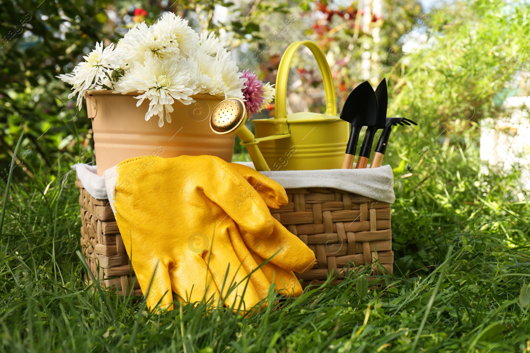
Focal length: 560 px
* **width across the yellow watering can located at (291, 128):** 19.2 centimetres.
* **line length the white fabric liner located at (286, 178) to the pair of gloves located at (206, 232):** 13.4 centimetres.
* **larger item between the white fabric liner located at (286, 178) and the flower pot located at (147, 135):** The white fabric liner.
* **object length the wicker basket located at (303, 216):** 42.3 centimetres.
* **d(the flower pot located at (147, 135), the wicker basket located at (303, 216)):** 23.5 centimetres.
